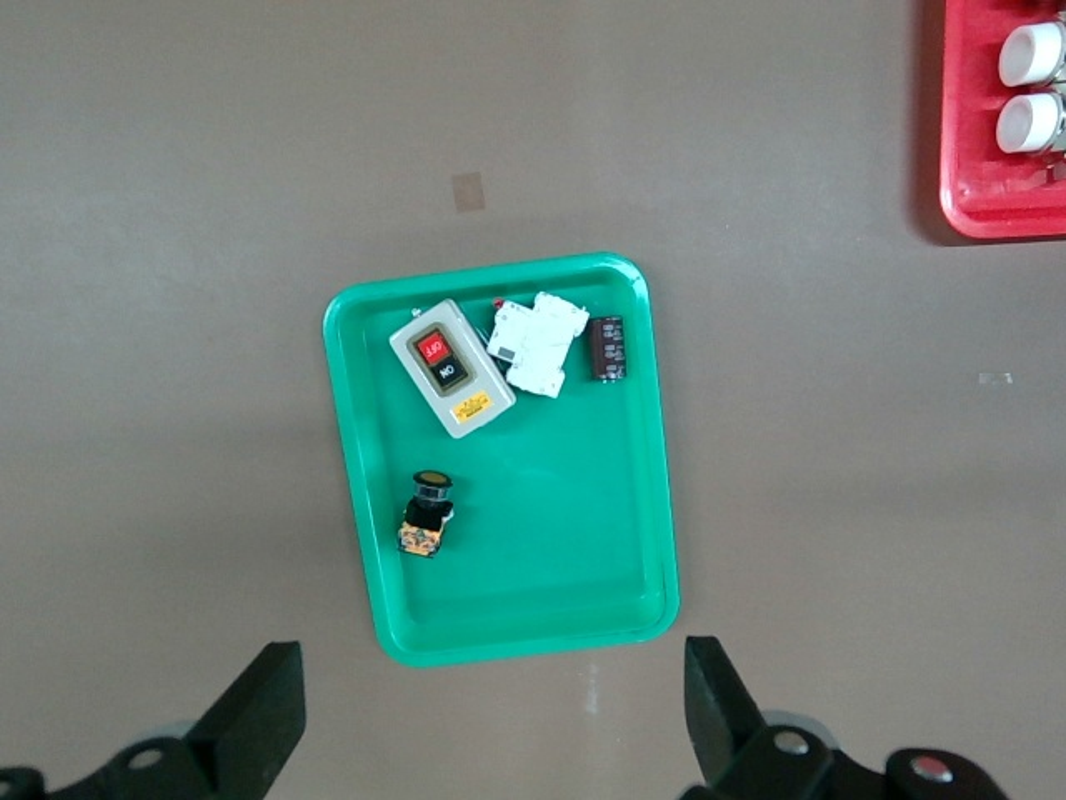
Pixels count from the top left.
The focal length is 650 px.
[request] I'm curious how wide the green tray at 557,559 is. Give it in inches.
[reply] 10.4 in
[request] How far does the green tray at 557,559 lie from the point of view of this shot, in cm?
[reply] 57.6 cm
